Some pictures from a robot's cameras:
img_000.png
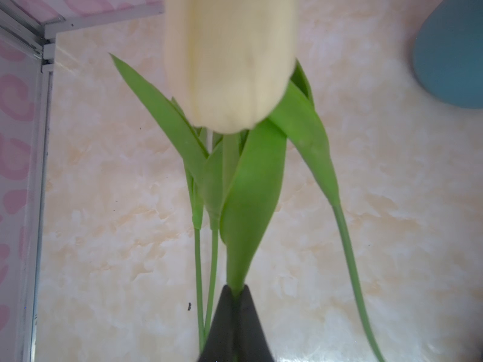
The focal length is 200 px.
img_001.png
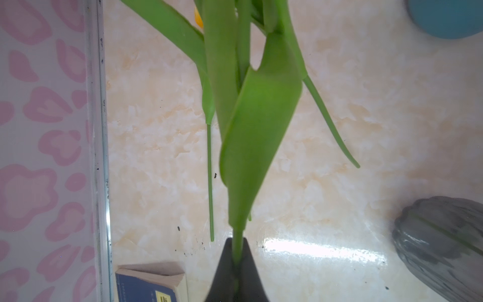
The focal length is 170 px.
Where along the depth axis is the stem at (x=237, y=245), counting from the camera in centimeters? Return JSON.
{"estimate_cm": 7.9}
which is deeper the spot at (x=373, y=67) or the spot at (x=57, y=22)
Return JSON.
{"estimate": "spot at (x=57, y=22)"}
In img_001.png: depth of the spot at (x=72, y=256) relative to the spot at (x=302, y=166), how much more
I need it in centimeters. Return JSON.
{"estimate_cm": 8.5}
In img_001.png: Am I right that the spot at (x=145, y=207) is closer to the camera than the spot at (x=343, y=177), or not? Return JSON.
{"estimate": false}
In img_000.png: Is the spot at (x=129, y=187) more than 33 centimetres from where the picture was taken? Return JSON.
{"estimate": false}
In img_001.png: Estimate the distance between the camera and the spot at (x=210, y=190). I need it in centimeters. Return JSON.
{"estimate_cm": 26.1}
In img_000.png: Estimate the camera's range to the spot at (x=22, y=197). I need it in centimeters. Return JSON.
{"estimate_cm": 28.9}
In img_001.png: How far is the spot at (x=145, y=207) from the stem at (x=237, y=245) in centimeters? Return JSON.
{"estimate_cm": 25.8}
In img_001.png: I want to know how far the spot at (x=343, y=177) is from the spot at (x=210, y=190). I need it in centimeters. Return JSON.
{"estimate_cm": 18.9}
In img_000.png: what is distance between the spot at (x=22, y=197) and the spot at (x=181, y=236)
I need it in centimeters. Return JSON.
{"estimate_cm": 27.3}
